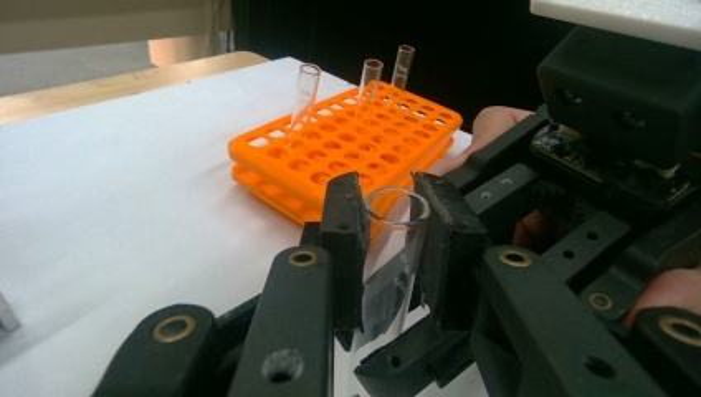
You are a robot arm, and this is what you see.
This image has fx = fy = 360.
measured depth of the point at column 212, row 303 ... 23 cm
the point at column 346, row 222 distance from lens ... 8 cm
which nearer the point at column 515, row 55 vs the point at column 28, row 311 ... The point at column 28, row 311
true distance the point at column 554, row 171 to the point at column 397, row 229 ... 8 cm
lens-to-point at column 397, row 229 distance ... 9 cm
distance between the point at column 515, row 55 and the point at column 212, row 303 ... 95 cm
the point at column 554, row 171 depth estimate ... 13 cm
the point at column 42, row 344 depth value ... 19 cm
